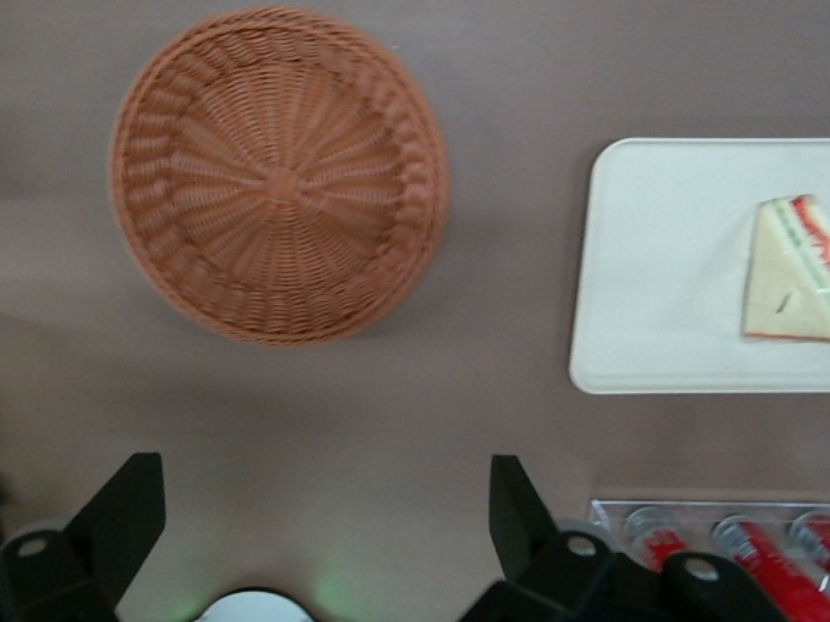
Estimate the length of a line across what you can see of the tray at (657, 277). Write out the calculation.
Real span ≈ 26.7 cm
Opposite edges: (699, 140), (699, 392)
Span in the image = 392 - 140 = 252 px
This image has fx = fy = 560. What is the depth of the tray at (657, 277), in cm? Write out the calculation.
Distance from the camera = focal length × real span / span in the image = 560 × 26.7 / 252 = 59.3 cm
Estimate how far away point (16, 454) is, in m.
0.624
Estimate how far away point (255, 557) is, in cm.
66.9
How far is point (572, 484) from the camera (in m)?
0.639
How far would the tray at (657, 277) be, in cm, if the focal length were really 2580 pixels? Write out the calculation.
Distance from the camera = focal length × real span / span in the image = 2580 × 26.7 / 252 = 273.4 cm
